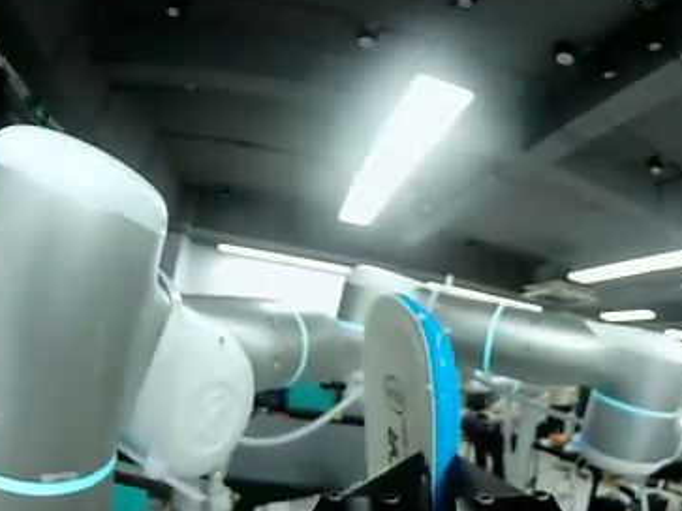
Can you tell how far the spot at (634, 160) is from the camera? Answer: 112.9 inches from the camera.
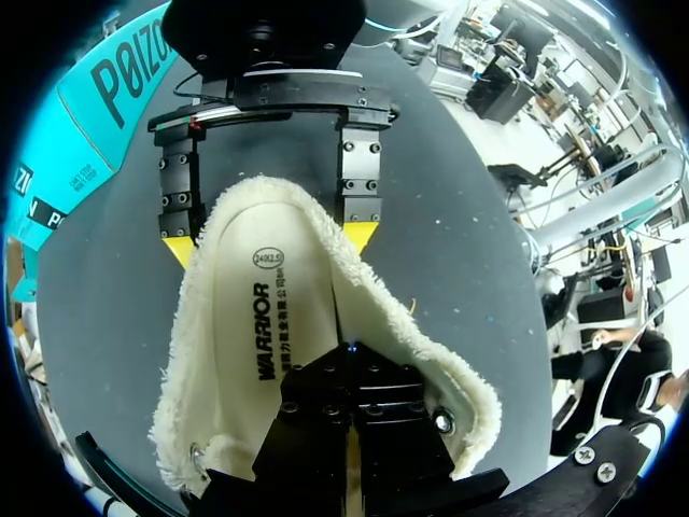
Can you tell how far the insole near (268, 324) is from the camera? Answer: 4.4 inches from the camera.
